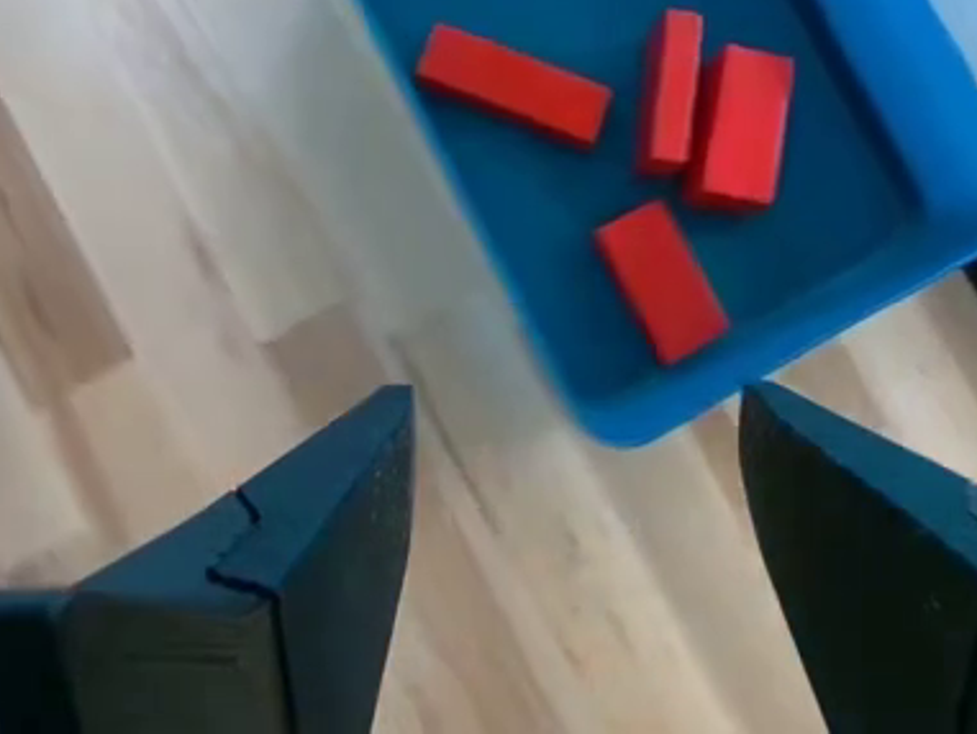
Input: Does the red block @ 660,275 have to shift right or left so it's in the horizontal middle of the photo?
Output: Left.
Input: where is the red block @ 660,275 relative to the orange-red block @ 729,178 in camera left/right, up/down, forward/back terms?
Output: Left 2.7 centimetres, down 3.8 centimetres, forward 0.4 centimetres.
